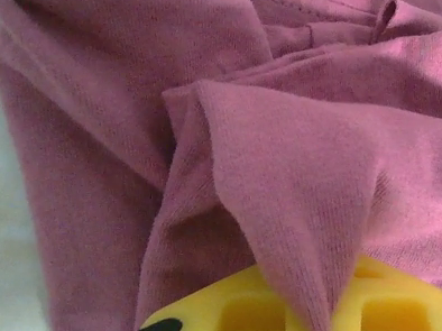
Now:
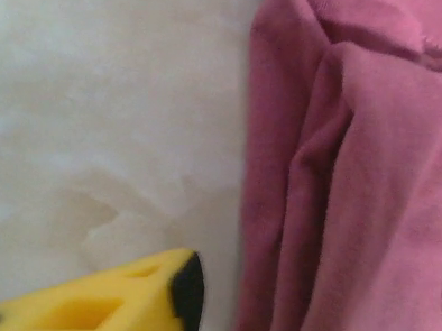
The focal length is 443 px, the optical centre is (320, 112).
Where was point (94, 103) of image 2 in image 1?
out of view
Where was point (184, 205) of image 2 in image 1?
out of view
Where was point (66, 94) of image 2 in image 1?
out of view
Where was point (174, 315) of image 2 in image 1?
on the gripper
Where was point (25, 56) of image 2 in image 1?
out of view
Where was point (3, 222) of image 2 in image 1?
out of view
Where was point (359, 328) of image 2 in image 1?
out of view
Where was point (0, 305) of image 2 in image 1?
on the gripper
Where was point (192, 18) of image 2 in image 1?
out of view
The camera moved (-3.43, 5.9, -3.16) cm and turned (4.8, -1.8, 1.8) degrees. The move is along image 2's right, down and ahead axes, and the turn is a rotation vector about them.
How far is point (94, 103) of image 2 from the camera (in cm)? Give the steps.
Match in image 1: out of view, so can't triangulate
Depth by eye ≈ 10.2 cm
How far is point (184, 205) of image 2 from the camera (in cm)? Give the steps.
Match in image 1: out of view, so can't triangulate
Depth by eye ≈ 11.1 cm
